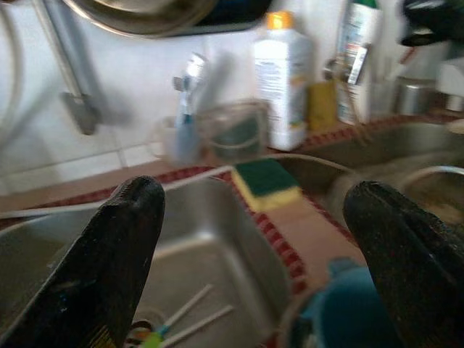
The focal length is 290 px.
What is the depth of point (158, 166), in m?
0.532
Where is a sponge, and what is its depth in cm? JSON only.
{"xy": [266, 186], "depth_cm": 39.8}
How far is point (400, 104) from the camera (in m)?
0.637
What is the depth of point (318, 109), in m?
0.598
